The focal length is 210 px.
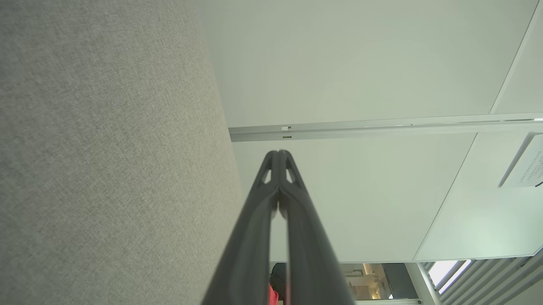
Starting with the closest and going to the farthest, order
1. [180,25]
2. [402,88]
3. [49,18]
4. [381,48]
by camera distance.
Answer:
1. [49,18]
2. [180,25]
3. [381,48]
4. [402,88]

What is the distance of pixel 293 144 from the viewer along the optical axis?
866 mm

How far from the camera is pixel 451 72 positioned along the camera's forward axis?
66.0 cm

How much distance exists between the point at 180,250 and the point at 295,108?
62.3cm

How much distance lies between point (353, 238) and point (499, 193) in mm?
708

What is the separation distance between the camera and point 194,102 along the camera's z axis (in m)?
0.305

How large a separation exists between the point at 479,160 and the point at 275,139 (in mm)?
849

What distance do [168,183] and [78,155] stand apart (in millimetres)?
104

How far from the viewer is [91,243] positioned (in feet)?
0.476

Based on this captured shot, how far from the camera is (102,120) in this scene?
0.516ft

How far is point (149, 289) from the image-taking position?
0.645 feet

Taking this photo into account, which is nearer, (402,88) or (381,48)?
(381,48)

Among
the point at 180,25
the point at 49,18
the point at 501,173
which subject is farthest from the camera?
the point at 501,173

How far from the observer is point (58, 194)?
4.93 inches

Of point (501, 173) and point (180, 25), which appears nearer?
point (180, 25)

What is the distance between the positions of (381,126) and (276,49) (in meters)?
0.481

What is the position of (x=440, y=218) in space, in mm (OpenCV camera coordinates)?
(843, 376, 1004)

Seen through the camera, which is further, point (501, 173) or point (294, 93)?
point (501, 173)

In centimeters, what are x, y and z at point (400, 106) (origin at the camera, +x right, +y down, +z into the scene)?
(46.4, -13.7, 74.1)

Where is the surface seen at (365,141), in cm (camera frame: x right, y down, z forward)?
(37.9, -1.0, 83.6)

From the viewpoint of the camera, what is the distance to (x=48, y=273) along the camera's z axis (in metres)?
0.117

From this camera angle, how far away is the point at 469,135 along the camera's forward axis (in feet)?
2.527

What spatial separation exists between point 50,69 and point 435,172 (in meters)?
1.140
